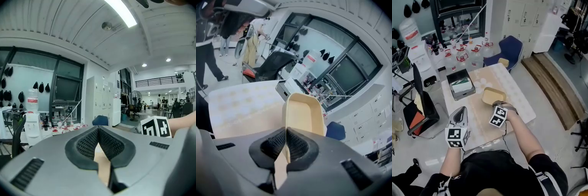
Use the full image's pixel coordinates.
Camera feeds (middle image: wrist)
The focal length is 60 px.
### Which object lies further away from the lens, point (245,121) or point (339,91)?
point (339,91)

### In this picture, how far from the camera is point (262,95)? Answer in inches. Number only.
13.4

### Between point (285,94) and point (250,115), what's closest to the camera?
point (250,115)

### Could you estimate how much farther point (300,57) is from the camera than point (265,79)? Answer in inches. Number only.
43.4

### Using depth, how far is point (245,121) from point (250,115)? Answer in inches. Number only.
1.6

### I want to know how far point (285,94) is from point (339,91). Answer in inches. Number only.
77.0

